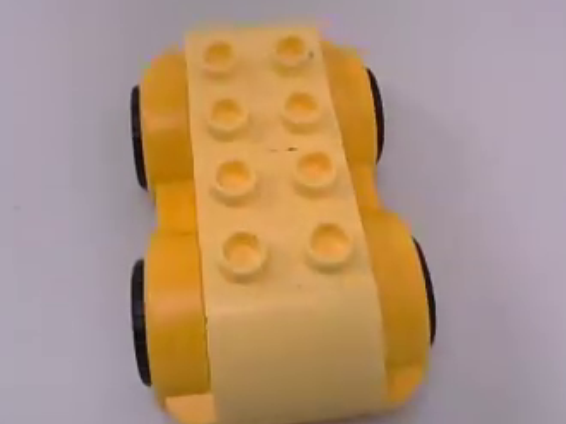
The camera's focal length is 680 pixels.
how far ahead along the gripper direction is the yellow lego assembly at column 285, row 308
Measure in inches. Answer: 0.9
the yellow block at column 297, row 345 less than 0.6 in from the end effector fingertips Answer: No
